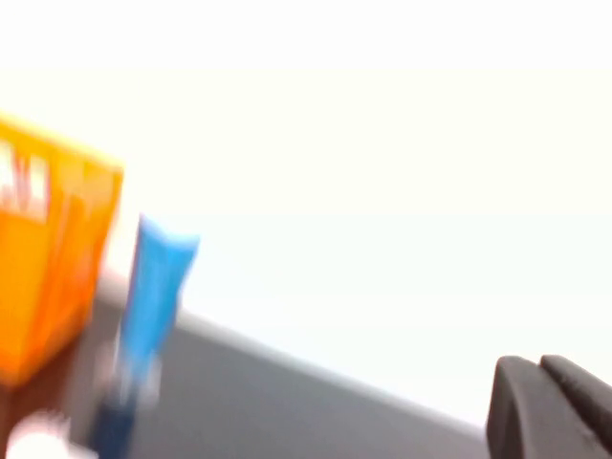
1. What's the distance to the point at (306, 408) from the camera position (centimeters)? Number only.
53.7
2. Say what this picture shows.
A blurry, tilted view shows an orange object and a slim blue object on the left, against a bright white background with a dark grey band below.
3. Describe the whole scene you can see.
Most of your view is a bright, nearly blank white area, with a dark grey surface sloping across the bottom. On the left are a blurry orange object with pale markings and a slender blue object with a darker lower end. A dark, rounded part, probably of your gripper, pokes into the bottom right corner.
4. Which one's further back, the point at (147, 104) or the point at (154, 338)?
point at (147, 104)
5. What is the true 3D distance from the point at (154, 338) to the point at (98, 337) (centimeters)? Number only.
9.6
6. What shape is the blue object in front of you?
Long and narrow, wider at the top
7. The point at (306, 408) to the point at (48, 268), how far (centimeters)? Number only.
26.3
